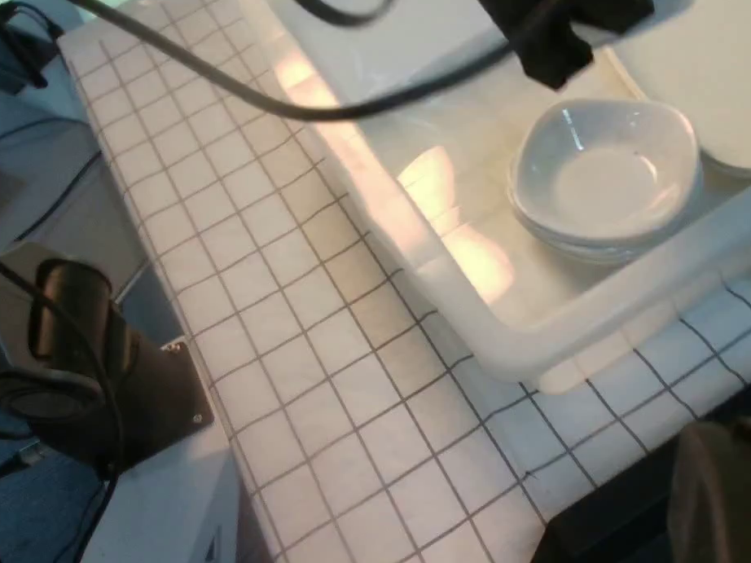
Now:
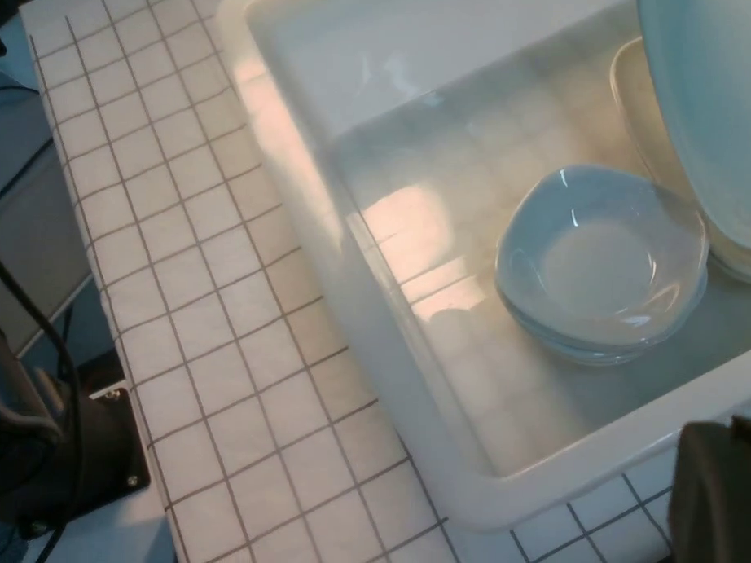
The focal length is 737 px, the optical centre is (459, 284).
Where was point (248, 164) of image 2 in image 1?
[276, 141]
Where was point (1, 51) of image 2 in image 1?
[43, 84]
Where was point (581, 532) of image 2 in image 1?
[613, 417]
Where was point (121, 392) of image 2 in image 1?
[181, 345]
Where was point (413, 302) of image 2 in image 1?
[442, 235]
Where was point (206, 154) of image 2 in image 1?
[237, 137]
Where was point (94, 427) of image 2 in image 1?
[160, 373]
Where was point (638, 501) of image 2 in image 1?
[663, 384]
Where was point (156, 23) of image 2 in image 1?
[181, 36]
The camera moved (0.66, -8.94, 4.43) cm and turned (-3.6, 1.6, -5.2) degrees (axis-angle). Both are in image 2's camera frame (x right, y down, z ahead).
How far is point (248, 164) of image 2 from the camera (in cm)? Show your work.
Match in image 1: (276, 141)
Lens distortion: small
Without the rotation = (276, 141) rotated by (3.6, -1.6, 5.2) degrees = (267, 74)
Disparity in y = 74 − 164 = -90 px
Pixels from centre = 74 − 284 = -210 px
Depth = (focal length × move down − pixels from centre × move ahead) / disparity = (737 × (-8.94) − (-210) × 4.43) / (-90) = (-6588.78 − (-930.3)) / (-90) = -5658.48 / (-90) = 62.9 cm
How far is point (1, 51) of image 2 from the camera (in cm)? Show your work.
Match in image 1: (43, 84)
Lens distortion: small
Without the rotation = (43, 84) rotated by (3.6, -1.6, 5.2) degrees = (29, -10)
Disparity in y = -10 − 51 = -61 px
Pixels from centre = -10 − 284 = -294 px
Depth = (focal length × move down − pixels from centre × move ahead) / disparity = (737 × (-8.94) − (-294) × 4.43) / (-61) = (-6588.78 − (-1302.42)) / (-61) = -5286.36 / (-61) = 86.7 cm
